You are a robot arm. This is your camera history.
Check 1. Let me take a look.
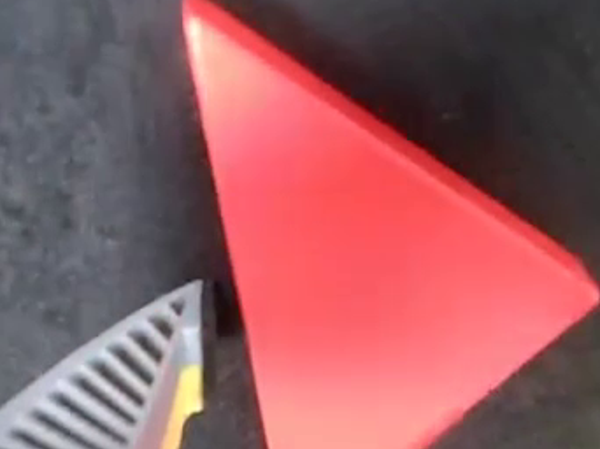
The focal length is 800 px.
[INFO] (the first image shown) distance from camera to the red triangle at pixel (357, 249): 103 mm.
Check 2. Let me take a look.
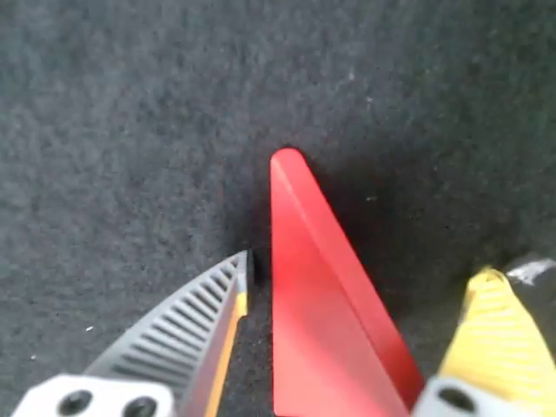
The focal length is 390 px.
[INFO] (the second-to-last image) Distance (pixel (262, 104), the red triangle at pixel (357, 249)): 24 mm.
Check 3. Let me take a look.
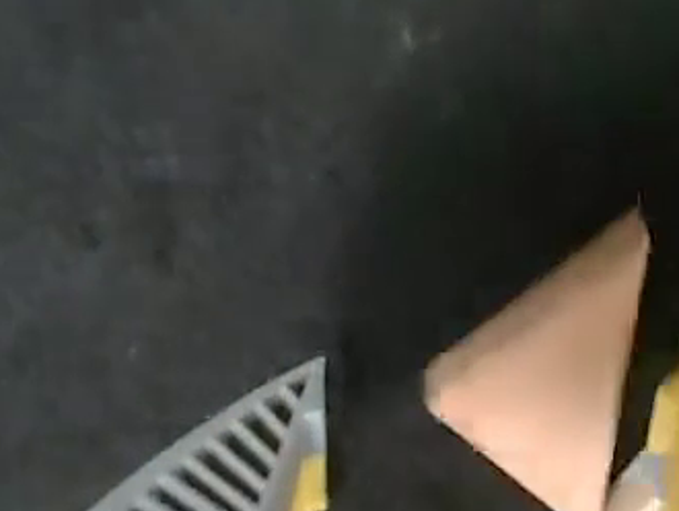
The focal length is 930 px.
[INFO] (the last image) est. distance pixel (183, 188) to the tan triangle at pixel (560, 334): 46 mm.
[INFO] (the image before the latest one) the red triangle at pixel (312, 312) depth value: 103 mm.
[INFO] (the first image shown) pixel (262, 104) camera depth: 89 mm.
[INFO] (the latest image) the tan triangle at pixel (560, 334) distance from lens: 107 mm.
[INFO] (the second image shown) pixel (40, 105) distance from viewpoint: 86 mm.
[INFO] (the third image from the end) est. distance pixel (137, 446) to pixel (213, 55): 46 mm.
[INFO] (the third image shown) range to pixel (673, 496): 95 mm.
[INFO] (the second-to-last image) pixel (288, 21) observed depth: 77 mm.
